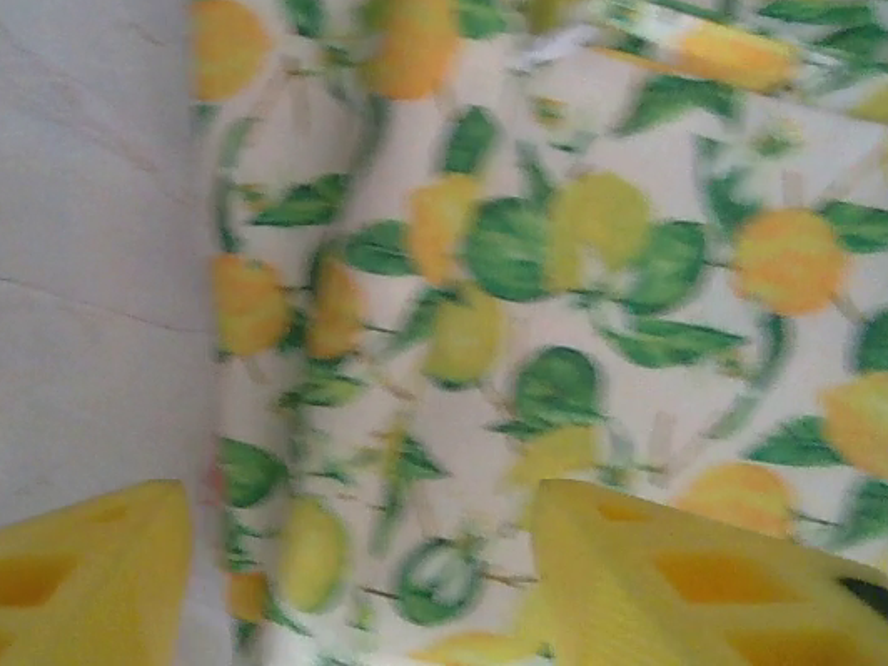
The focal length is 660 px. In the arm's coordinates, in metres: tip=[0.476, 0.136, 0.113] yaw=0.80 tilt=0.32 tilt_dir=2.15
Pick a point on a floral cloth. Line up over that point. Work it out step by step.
Floral cloth: pixel (605, 266)
Where the gripper would land: (345, 415)
Gap right in the image ≈ 0.053 m
Gap up in the image ≈ 0.030 m
Image right, in the arm's axes = (cos(yaw), sin(yaw)) = (cos(0.80), sin(0.80)) = (0.697, 0.717)
Image up, in the arm's axes = (-sin(yaw), cos(yaw)) = (-0.717, 0.697)
Move = gap right * image right + gap up * image up = 0.053 * (0.697, 0.717) + 0.030 * (-0.717, 0.697) = (0.015, 0.059) m
Goal = tip + move = (0.476, 0.136) + (0.015, 0.059) = (0.491, 0.195) m
Distance to move = sqrt(0.015^2 + 0.059^2) = 0.061 m
Already lined up (within 0.02 m)? 0.061 >= 0.02, so no
